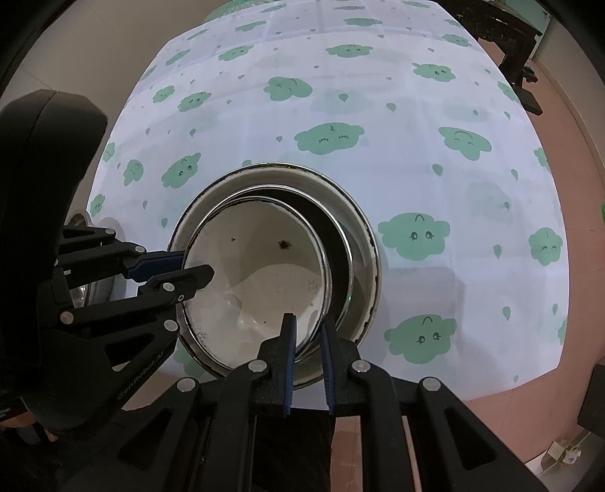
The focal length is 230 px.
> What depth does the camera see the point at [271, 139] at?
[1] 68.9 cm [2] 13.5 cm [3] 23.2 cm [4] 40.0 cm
3
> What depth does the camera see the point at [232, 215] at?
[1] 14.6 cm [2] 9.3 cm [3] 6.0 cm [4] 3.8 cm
1
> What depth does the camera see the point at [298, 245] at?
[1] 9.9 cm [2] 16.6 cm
2
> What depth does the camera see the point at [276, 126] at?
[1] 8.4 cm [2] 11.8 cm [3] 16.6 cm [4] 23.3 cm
4
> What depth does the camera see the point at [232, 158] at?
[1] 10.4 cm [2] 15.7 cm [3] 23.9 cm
3
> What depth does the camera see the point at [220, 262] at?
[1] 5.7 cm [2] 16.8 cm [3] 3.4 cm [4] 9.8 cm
2
